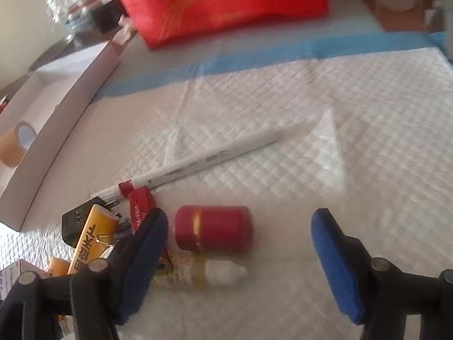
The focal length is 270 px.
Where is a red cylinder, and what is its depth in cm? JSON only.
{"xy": [202, 227], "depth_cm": 13.9}
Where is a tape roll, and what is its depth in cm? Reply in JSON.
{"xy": [12, 145], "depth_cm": 25.2}
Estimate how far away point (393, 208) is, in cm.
14.1
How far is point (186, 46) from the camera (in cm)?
34.3
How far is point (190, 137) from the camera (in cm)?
22.7
